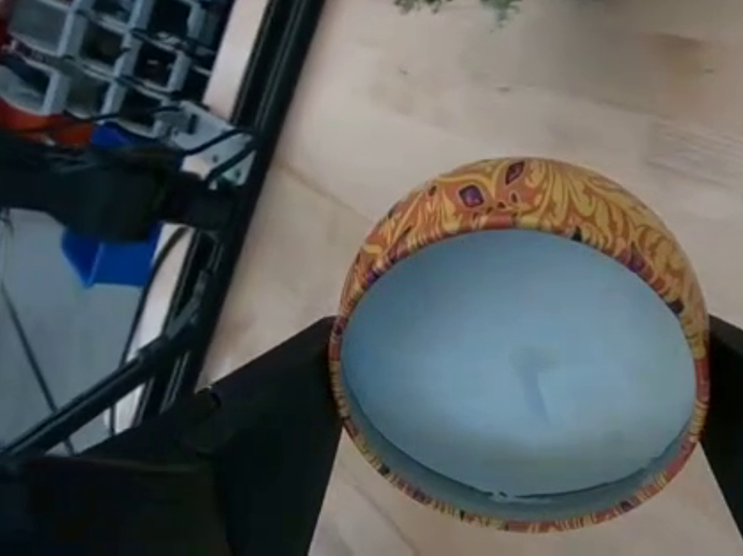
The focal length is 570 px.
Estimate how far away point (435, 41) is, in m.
0.463
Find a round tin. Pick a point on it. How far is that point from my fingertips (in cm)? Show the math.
Where the fingertips would meet: at (511, 336), depth ≈ 10.9 cm
Round tin: at (522, 353), depth ≈ 8.9 cm
Forward = object depth - fingertip depth = 8.9 - 10.9 = -2.0 cm
Right of the fingertips ≈ 0.0 cm
Down from the fingertips ≈ -0.1 cm
Straight-line distance = sqrt(forward^2 + right^2 + down^2) = sqrt((-2.0)^2 + 0.0^2 + (-0.1)^2) = 2.0 cm
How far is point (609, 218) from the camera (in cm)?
8.1
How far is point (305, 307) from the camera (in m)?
0.528
